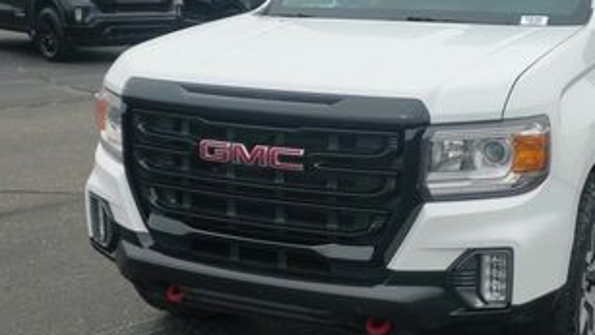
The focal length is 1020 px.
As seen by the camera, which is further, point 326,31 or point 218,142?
point 326,31

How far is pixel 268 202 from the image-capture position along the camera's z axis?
3.38 m

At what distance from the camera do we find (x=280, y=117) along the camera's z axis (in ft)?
10.8

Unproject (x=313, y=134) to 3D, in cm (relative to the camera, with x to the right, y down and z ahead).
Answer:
(5, -11, 327)

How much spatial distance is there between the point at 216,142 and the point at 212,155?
47 millimetres

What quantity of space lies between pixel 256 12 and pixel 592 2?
5.27 feet

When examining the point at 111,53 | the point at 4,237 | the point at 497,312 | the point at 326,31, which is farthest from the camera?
the point at 111,53

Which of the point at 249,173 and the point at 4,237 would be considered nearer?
the point at 249,173

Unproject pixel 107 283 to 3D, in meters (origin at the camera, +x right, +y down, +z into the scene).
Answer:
(-0.94, 0.58, 5.12)

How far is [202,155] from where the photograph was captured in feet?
11.3

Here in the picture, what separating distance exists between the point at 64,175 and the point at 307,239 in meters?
4.64

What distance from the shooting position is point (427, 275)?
320 centimetres

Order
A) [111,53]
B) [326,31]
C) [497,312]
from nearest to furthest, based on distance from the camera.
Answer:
[497,312] → [326,31] → [111,53]

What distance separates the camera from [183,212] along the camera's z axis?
11.7 feet

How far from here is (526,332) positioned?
3.50 m

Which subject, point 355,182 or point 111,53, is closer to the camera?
point 355,182

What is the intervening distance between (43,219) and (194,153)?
3129mm

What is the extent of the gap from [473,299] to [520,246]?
22 cm

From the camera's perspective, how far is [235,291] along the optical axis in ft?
11.3

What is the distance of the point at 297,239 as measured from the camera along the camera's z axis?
3.38m

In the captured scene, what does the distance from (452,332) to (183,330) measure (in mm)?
1602

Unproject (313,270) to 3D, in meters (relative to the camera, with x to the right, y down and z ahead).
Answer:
(0.05, 0.34, 3.36)

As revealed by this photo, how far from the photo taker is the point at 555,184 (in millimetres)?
3280
